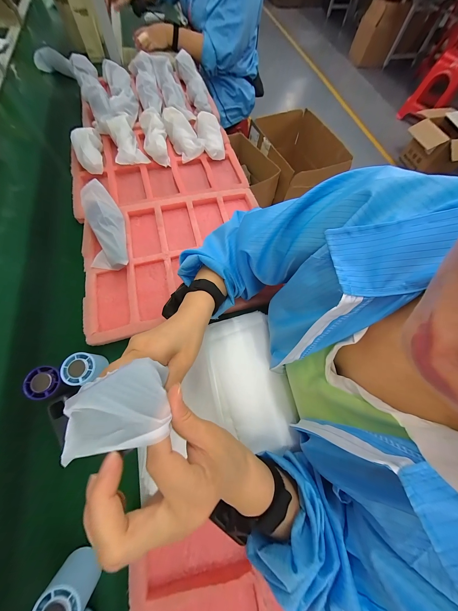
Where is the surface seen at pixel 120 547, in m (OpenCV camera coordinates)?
(-0.060, 0.135, 0.113)

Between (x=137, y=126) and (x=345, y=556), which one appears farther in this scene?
(x=137, y=126)

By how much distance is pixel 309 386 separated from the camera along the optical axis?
0.27 meters

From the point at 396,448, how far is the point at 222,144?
75.9cm

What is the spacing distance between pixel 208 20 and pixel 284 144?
650 millimetres

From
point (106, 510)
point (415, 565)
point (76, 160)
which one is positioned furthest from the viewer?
point (76, 160)

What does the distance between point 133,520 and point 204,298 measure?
22.1 cm

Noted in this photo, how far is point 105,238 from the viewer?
435 mm

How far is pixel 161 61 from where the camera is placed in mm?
685

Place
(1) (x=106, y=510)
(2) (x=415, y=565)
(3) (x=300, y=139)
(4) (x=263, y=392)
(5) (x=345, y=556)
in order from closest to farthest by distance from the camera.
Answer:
(1) (x=106, y=510) < (2) (x=415, y=565) < (5) (x=345, y=556) < (4) (x=263, y=392) < (3) (x=300, y=139)

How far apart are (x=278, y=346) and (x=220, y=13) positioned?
1.30 metres

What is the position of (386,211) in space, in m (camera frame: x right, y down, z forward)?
(0.142, -0.084, 0.182)

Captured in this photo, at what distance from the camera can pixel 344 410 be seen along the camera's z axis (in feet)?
0.76

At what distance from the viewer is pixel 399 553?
15.7cm

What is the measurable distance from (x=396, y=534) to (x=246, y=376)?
23.9cm

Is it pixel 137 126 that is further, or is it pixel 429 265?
pixel 137 126

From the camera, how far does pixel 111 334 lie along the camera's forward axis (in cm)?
39.1

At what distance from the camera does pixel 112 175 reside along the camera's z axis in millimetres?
564

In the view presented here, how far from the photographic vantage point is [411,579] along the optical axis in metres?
0.15

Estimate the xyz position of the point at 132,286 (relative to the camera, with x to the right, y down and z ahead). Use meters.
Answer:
(-0.209, -0.041, 0.442)

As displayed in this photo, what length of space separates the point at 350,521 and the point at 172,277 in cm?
45.3

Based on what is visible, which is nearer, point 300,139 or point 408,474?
point 408,474

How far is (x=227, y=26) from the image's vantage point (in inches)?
31.51
